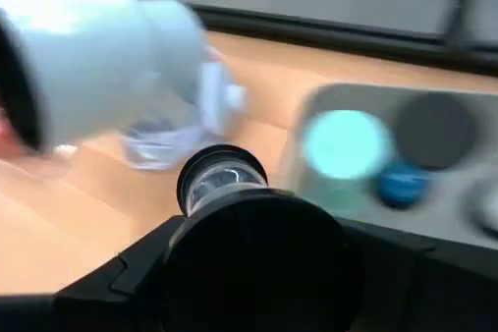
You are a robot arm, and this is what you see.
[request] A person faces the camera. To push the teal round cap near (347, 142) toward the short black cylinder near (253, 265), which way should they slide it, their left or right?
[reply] right
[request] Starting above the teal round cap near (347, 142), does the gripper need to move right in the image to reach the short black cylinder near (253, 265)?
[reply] no
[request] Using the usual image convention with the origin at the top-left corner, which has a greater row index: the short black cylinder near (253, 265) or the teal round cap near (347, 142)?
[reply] the short black cylinder
